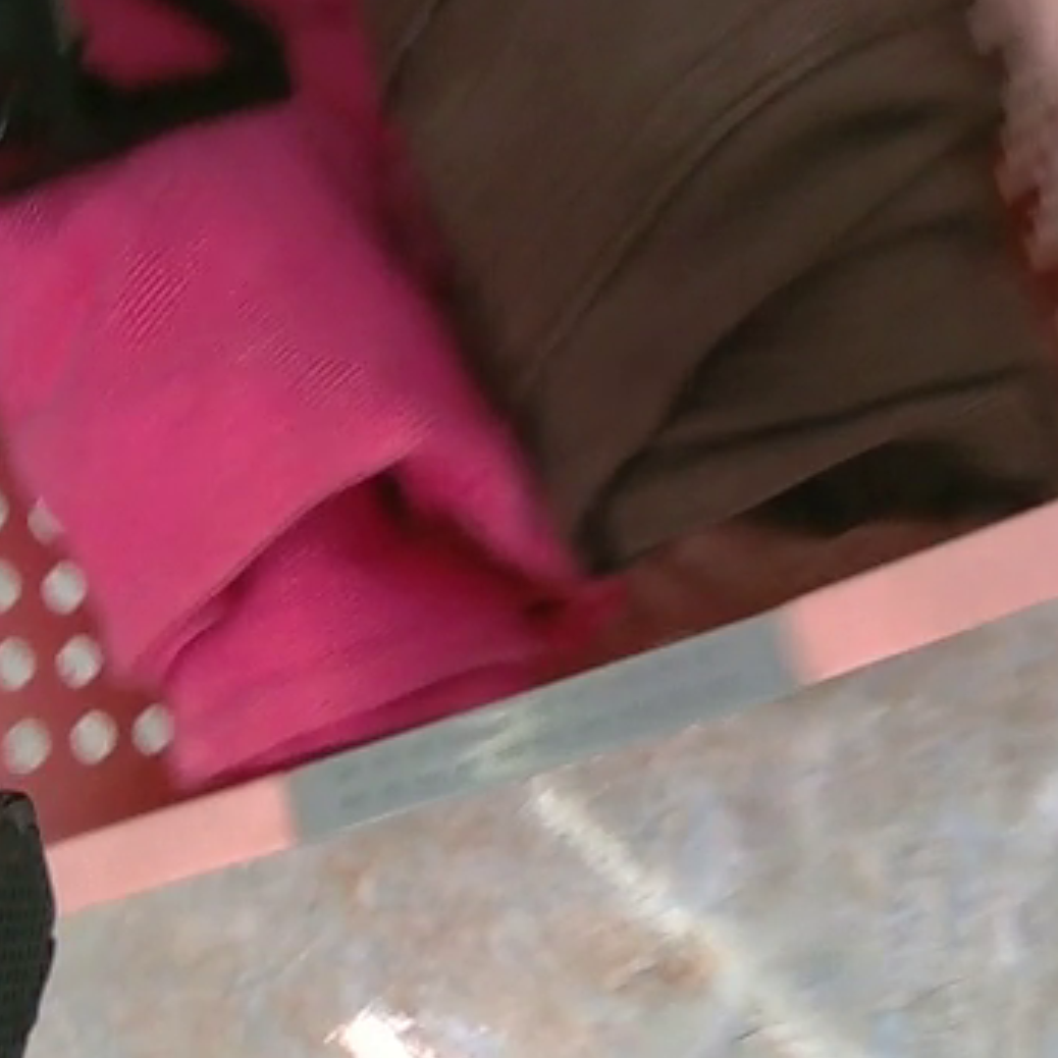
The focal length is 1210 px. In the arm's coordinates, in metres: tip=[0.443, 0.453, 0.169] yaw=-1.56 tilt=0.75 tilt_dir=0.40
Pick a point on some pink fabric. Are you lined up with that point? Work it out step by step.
Pink fabric: pixel (301, 515)
Going straight down, the gripper lands at: (873, 759)
Error right in the picture ≈ -0.066 m
Error up in the picture ≈ 0.037 m
Picture right, in the arm's axes = (cos(yaw), sin(yaw)) = (cos(-1.56), sin(-1.56)) = (0.011, -1.000)
Picture up, in the arm's axes = (-sin(yaw), cos(yaw)) = (1.000, 0.011)
Move = error right × picture right + error up × picture up = -0.066 × (0.011, -1.000) + 0.037 × (1.000, 0.011) = (0.036, 0.066) m
Goal = tip + move = (0.443, 0.453) + (0.036, 0.066) = (0.479, 0.519) m
Length of the move = √(0.036² + 0.066²) = 0.075 m
Lined up (within 0.02 m)? 0.075 ≥ 0.02, so no
